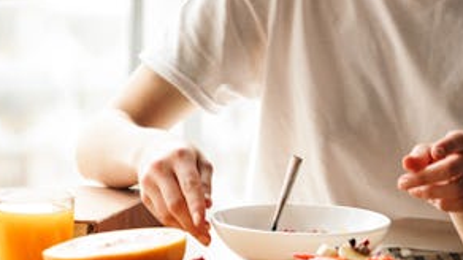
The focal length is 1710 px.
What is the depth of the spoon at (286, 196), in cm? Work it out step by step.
Edges: (298, 155), (271, 231)
True span across the line of sight: about 7.5 cm
Span in pixels = sqrt((298 - 271)^2 + (231 - 155)^2) = 81 px
Distance = focal length * true span / span in pixels = 1710 * 7.5 / 81 = 158.3 cm
